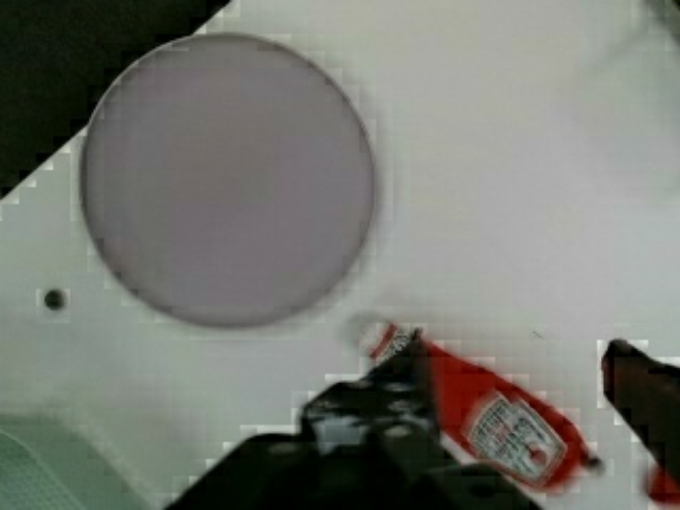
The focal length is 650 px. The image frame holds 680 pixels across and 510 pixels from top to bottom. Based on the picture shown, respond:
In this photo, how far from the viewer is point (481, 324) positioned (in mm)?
484

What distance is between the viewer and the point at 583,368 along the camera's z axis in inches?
18.81

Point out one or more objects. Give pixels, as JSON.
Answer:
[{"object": "round lilac plate", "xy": [226, 177]}, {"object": "ketchup bottle", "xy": [487, 419]}]

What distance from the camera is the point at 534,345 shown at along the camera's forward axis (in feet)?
1.577

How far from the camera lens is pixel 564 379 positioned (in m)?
0.479
